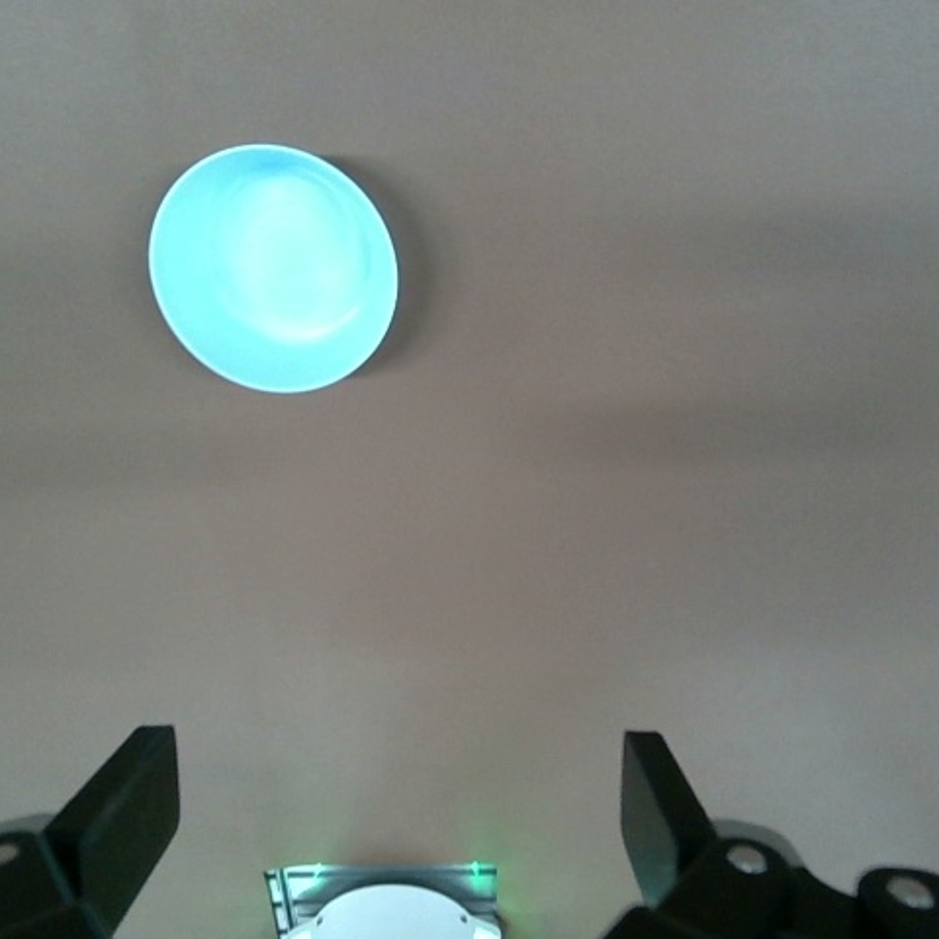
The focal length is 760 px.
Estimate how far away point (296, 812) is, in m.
0.602
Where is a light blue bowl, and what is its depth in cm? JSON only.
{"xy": [272, 267], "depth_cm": 40.8}
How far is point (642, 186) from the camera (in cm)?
39.0
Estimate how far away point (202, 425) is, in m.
0.450
